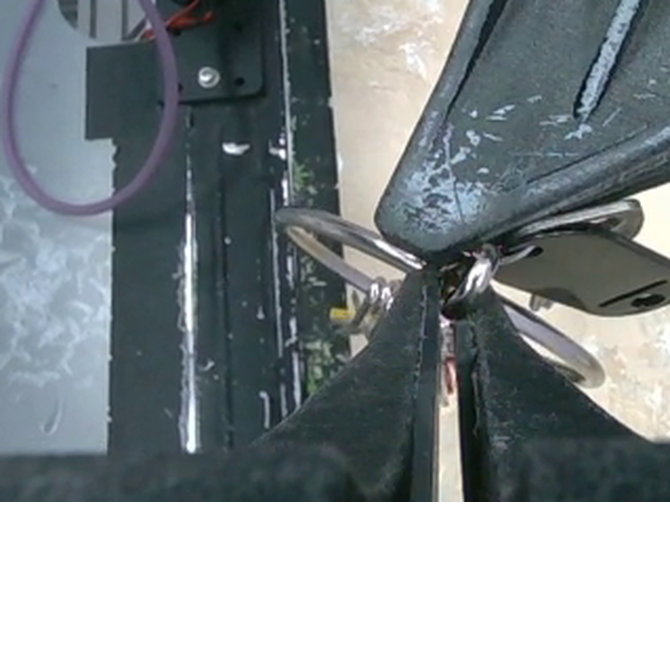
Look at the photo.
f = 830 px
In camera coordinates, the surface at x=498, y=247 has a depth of 5.2 in.
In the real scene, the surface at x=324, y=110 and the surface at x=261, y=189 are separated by 2.6 in, point to point.
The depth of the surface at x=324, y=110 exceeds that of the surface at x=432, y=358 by 17.5 in.
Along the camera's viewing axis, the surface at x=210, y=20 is 21.7 in out.
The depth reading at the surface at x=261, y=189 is 20.9 in.
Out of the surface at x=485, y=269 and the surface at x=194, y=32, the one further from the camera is the surface at x=194, y=32.
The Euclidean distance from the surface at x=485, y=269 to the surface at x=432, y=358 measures 1.4 in.
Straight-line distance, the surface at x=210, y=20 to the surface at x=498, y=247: 18.0 in.
